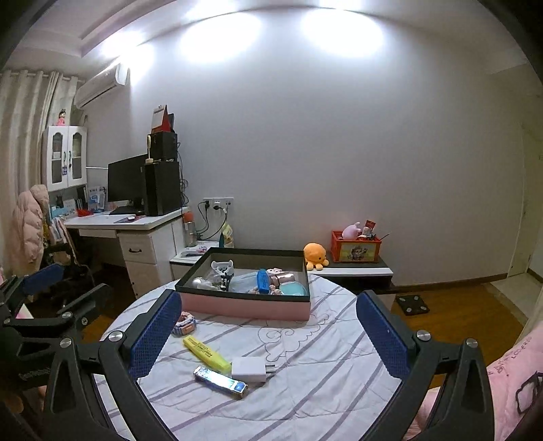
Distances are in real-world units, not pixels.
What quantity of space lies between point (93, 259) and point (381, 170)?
3036mm

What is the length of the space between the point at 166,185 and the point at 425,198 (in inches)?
77.05

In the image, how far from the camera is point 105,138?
1509 mm

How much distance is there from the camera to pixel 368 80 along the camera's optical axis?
44.13 inches

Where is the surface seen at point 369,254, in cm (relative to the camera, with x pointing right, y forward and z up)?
(68.0, 127.2, -14.4)

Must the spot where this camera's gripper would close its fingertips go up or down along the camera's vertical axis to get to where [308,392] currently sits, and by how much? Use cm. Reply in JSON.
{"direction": "down", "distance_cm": 18.1}

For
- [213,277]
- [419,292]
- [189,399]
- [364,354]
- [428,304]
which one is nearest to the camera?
[189,399]

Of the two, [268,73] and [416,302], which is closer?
[268,73]

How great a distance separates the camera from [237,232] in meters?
1.58

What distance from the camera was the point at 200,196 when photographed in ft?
5.05

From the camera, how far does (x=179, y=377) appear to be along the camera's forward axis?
0.24m

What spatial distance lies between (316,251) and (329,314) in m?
0.87

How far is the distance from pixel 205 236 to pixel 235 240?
25.0cm

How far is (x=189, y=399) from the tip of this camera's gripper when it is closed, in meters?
0.23

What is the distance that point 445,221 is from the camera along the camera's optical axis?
132.2 cm

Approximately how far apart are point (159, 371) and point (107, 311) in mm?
1620

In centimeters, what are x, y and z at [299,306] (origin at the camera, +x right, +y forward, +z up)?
(6.1, 37.2, -13.9)

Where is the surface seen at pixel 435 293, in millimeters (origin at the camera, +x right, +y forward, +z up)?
(1565, 1413, -569)

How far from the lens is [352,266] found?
1.24m

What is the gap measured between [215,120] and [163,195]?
66.6 centimetres

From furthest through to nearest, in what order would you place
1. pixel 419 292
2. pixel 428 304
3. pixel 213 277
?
pixel 419 292 > pixel 428 304 > pixel 213 277

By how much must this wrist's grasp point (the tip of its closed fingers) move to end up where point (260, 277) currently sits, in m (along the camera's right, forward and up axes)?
(-0.015, 0.311, -0.059)

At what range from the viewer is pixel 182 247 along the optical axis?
1.47m

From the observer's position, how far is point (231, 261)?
51.2cm

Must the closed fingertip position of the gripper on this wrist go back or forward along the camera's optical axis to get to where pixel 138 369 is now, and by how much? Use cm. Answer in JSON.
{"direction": "back", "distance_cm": 7.2}

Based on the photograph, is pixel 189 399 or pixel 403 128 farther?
pixel 403 128

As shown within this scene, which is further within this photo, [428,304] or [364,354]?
[428,304]
